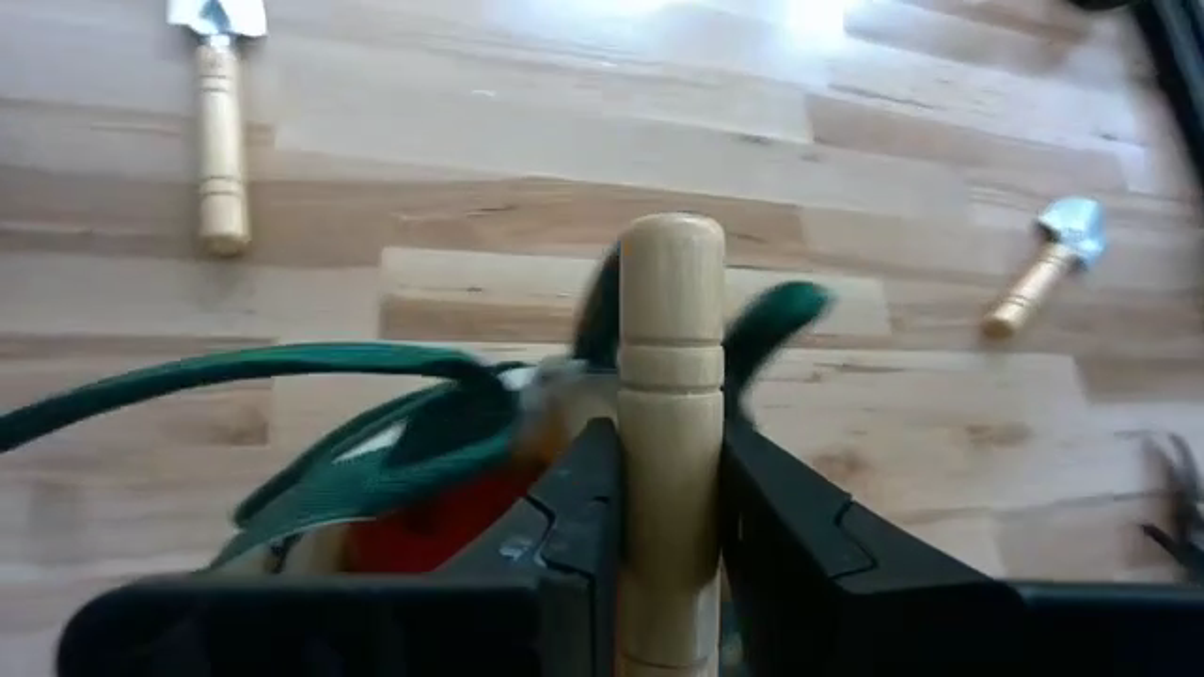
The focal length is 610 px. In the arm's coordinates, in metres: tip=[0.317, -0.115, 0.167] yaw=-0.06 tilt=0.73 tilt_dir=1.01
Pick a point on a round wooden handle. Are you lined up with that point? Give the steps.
Round wooden handle: at (672, 497)
Going straight down, the gripper lands at: (476, 487)
Gap right in the picture ~ -0.008 m (measured in the arm's xy plane; from this camera angle, the point appears right of the landing spot)
Gap up in the picture ~ -0.008 m
Picture right, in the arm's axes = (cos(yaw), sin(yaw)) = (cos(-0.06), sin(-0.06)) = (0.998, -0.060)
Picture up, in the arm's axes = (-sin(yaw), cos(yaw)) = (0.060, 0.998)
Move = gap right * picture right + gap up * picture up = -0.008 * (0.998, -0.060) + (-0.008) * (0.060, 0.998) = (-0.008, -0.008) m
New position = tip + move = (0.317, -0.115) + (-0.008, -0.008) = (0.309, -0.123) m
Length of the move = sqrt((-0.008)**2 + (-0.008)**2) = 0.011 m
Lined up (within 0.02 m)? 0.011 < 0.02, so yes
